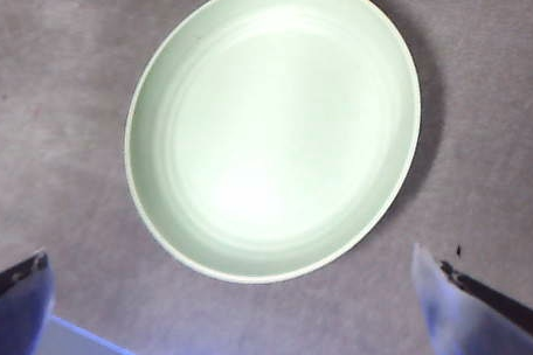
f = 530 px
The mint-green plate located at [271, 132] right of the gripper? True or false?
True
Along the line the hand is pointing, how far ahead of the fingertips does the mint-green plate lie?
21.4 cm in the pointing direction.
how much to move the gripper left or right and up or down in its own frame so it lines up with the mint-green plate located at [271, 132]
Move the gripper 2.2 cm to the right and 3.2 cm down.
